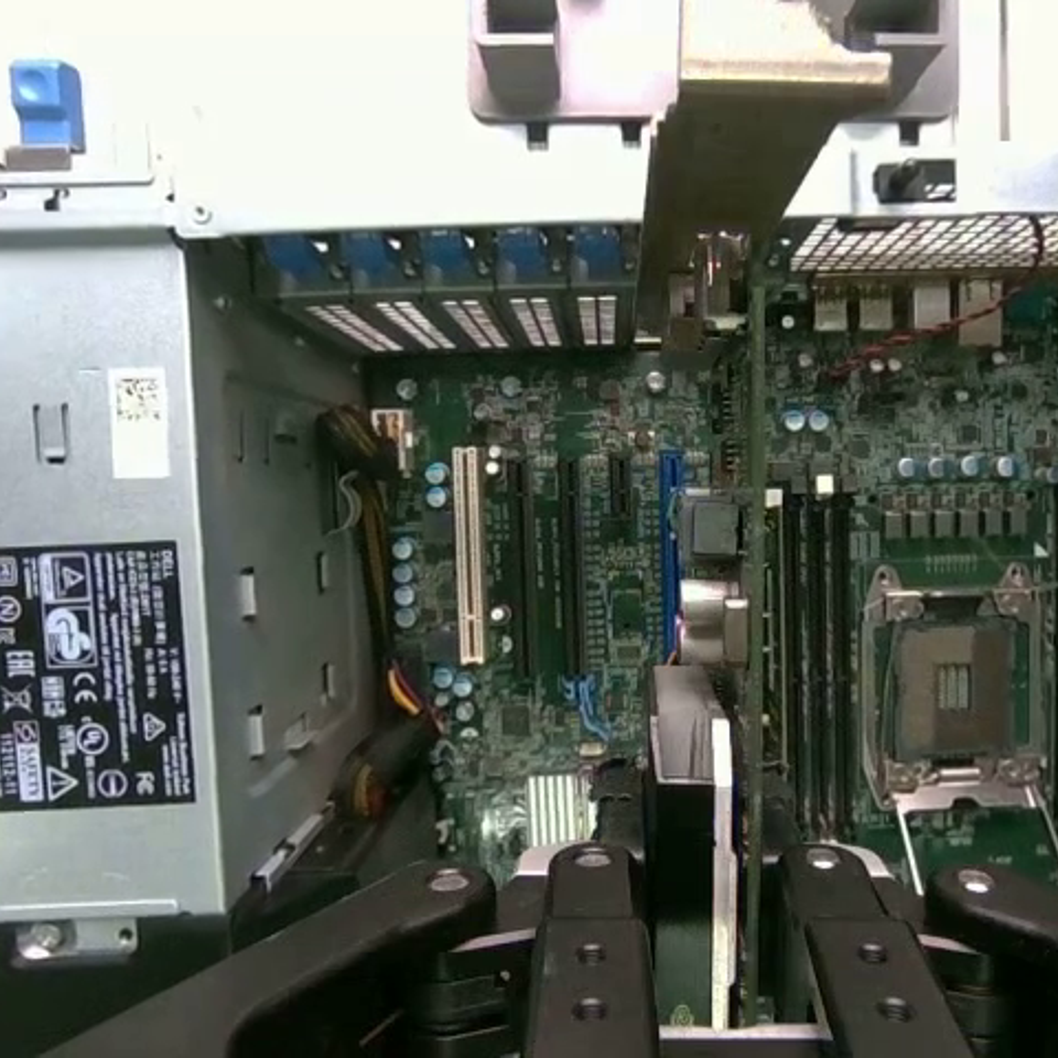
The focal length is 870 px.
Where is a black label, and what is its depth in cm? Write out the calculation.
Position in the image: (76, 627)
Opposite edges: (72, 548), (89, 805)
Size in pixels = √((89 − 72)² + (805 − 548)²) = 258 px
Physical size ≈ 6.3 cm
Depth = focal length × physical size ÷ size in pixels = 870 × 6.3 ÷ 258 = 21.2 cm
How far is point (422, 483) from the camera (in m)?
0.348
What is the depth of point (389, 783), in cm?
29.3
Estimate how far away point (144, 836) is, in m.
0.211
